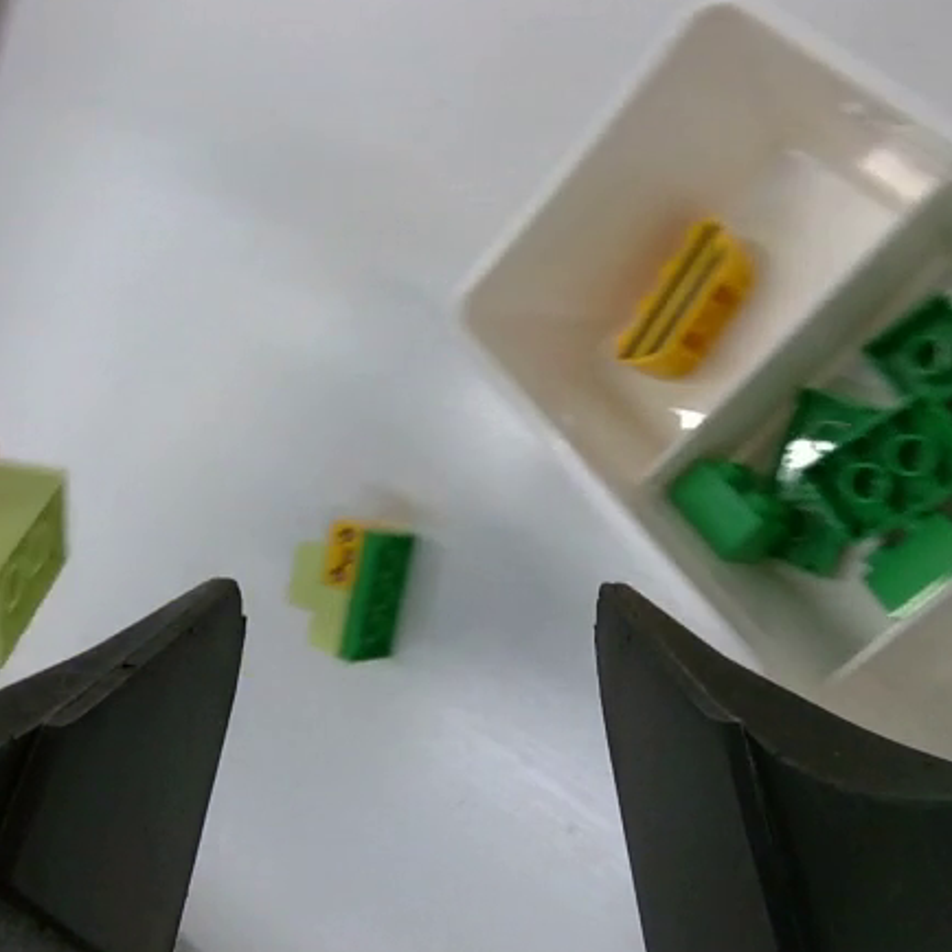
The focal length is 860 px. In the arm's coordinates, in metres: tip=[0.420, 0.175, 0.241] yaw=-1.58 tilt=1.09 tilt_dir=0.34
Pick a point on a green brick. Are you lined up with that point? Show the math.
Green brick: pixel (3, 538)
Spot straight below the gripper: (747, 593)
Error right in the image ≈ -0.119 m
Error up in the image ≈ 0.013 m
Image right, in the arm's axes = (cos(yaw), sin(yaw)) = (cos(-1.58), sin(-1.58)) = (-0.009, -1.000)
Image up, in the arm's axes = (-sin(yaw), cos(yaw)) = (1.000, -0.009)
Move = error right × image right + error up × image up = -0.119 × (-0.009, -1.000) + 0.013 × (1.000, -0.009) = (0.014, 0.119) m
Target = tip + move = (0.420, 0.175) + (0.014, 0.119) = (0.434, 0.294) m
Distance to move = √(0.014² + 0.119²) = 0.120 m
Lined up (within 0.02 m)? 0.120 ≥ 0.02, so no
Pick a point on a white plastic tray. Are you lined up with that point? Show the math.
White plastic tray: pixel (753, 126)
Spot straight below the gripper: (747, 593)
Error right in the image ≈ 0.016 m
Error up in the image ≈ 0.171 m
Image right, in the arm's axes = (cos(yaw), sin(yaw)) = (cos(-1.58), sin(-1.58)) = (-0.009, -1.000)
Image up, in the arm's axes = (-sin(yaw), cos(yaw)) = (1.000, -0.009)
Move = error right × image right + error up × image up = 0.016 × (-0.009, -1.000) + 0.171 × (1.000, -0.009) = (0.171, -0.018) m
Target = tip + move = (0.420, 0.175) + (0.171, -0.018) = (0.591, 0.157) m
Distance to move = √(0.171² + (-0.018)²) = 0.172 m
Lined up (within 0.02 m)? 0.172 ≥ 0.02, so no
